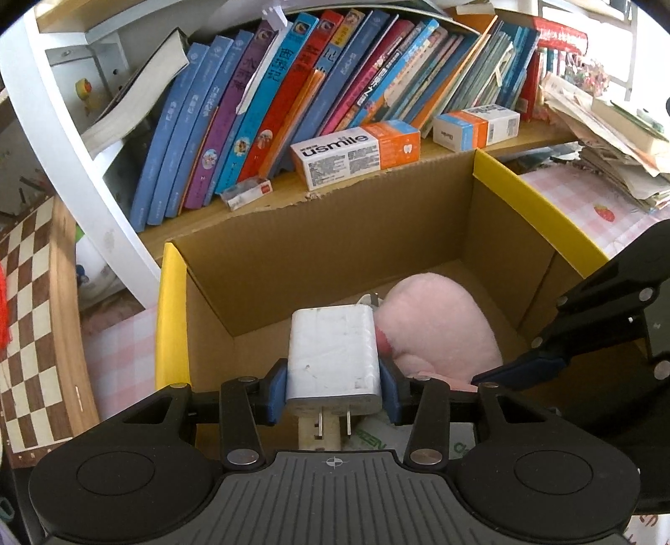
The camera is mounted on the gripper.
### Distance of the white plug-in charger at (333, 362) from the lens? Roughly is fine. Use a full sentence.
The white plug-in charger at (333, 362) sits 13 cm from the camera.

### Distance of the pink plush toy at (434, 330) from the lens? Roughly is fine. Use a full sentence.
The pink plush toy at (434, 330) sits 16 cm from the camera.

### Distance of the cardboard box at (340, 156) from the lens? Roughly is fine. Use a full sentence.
The cardboard box at (340, 156) sits 31 cm from the camera.

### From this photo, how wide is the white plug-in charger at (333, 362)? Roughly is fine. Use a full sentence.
Width-wise, the white plug-in charger at (333, 362) comes in at 4 cm.

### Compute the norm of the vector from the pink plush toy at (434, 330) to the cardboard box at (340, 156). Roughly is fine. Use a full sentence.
The cardboard box at (340, 156) lies at a distance from the pink plush toy at (434, 330) of about 23 cm.

